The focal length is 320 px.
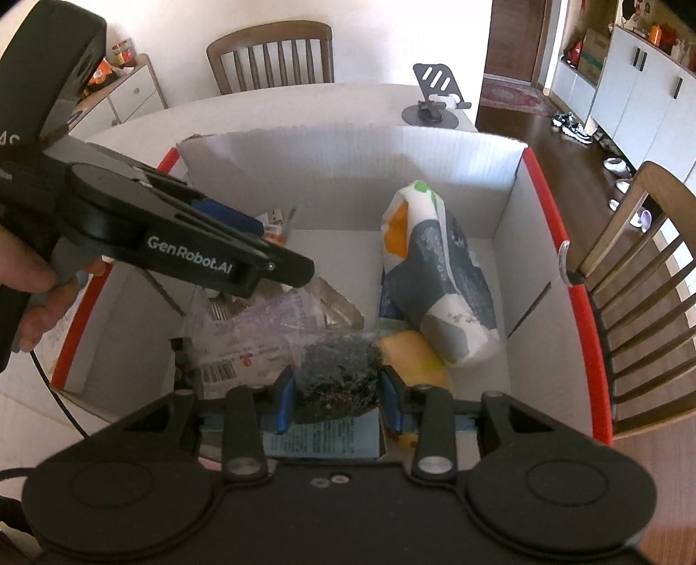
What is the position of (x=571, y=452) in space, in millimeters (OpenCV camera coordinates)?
(49, 33, 50)

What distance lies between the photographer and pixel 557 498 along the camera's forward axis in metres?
0.04

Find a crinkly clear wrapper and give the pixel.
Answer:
(261, 330)

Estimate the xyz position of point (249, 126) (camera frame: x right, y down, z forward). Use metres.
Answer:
(-0.139, -0.257, 0.425)

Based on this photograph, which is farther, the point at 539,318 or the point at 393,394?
the point at 539,318

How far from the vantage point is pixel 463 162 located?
0.21 m

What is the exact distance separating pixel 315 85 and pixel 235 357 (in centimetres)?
51.8

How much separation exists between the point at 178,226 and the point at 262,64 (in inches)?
48.28

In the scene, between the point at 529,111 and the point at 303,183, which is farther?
the point at 529,111

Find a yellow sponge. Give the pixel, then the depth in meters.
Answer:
[413,352], 0.183 meters

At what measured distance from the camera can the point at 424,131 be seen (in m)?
0.20

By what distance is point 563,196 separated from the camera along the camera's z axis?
54.24 inches

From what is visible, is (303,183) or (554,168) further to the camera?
(554,168)

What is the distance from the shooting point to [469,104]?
0.35 metres

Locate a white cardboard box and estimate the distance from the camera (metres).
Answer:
[348, 174], 0.242 metres

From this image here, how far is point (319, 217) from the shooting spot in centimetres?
28.5

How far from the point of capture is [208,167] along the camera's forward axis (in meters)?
0.24

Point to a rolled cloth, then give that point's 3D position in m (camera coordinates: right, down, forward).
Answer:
(435, 270), at (0.049, -0.014, 0.165)

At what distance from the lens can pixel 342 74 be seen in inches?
39.83

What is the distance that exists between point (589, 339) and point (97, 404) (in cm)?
27.7

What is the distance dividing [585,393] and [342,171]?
22.2cm
